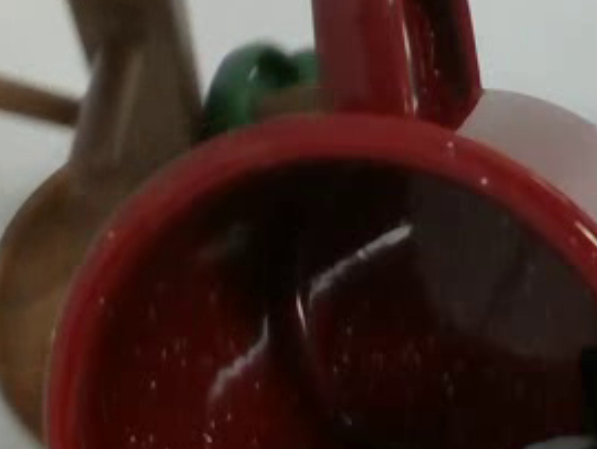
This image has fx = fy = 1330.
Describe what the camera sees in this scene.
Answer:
A glossy red container with a rounded rim and a red handle fills much of the view, with its dark, shiny interior facing the camera. Behind it are a blurry brown wooden-looking item on the left, a shiny green object near the top, and a pale rounded shape on the right. The background is a plain whitish surface.
What is the depth value of the point at (253, 85)? Tell me briefly.
Answer:
About 0.333 m.
Is the point at (135, 100) more than 0.2 m from where the picture was taken?
Answer:
Yes
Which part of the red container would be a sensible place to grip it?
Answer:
Its red handle.
Please tell me the depth of the point at (560, 29) as seen from the camera. Tell me briefly.
Answer:
0.487 m.
Which object lies further away from the lens, the point at (434, 315) or the point at (551, 71)? Answer in a sentence.
Answer:
It would be the point at (551, 71).
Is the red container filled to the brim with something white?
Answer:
No, it isn't.
